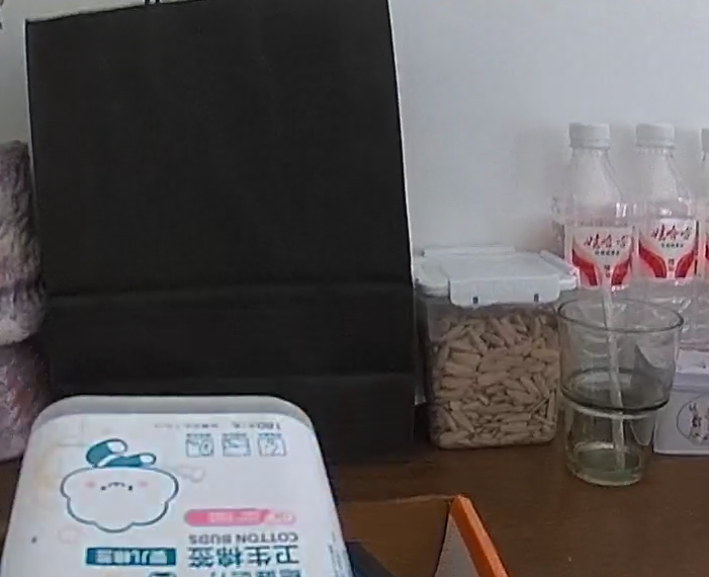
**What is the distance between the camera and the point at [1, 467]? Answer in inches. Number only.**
20.3

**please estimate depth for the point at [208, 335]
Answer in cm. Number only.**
50.4

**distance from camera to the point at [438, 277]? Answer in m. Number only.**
0.512

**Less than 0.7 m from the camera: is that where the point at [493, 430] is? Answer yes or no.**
Yes.

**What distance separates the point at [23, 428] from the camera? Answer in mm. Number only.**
534

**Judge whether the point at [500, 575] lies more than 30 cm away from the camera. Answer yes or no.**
No.

